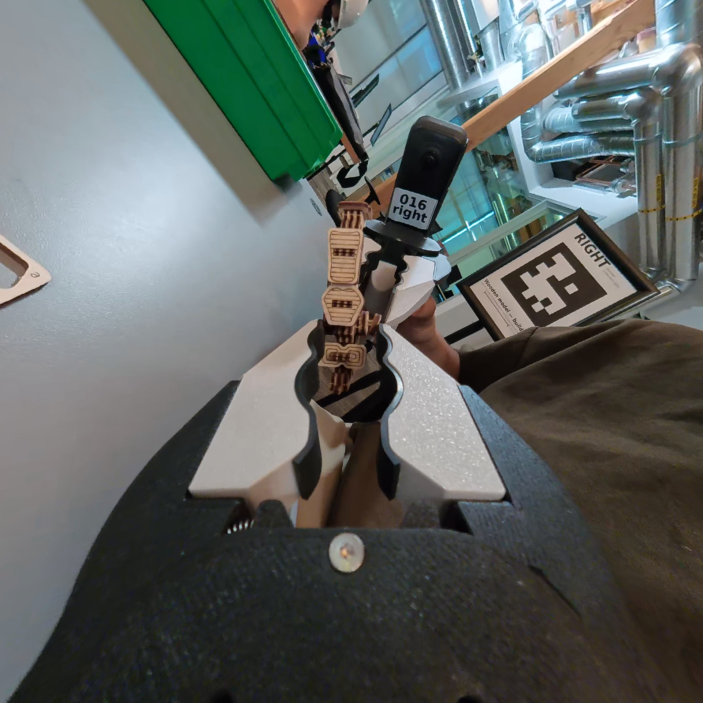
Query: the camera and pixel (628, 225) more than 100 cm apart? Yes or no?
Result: Yes.
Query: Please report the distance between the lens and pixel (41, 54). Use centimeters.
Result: 15.4 cm.
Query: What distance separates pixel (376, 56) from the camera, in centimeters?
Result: 491.0 cm.
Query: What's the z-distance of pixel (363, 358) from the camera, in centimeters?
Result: 14.2 cm.
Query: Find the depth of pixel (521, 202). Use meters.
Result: 4.294 m.
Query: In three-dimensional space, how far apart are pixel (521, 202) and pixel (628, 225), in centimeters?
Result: 200.3 cm.
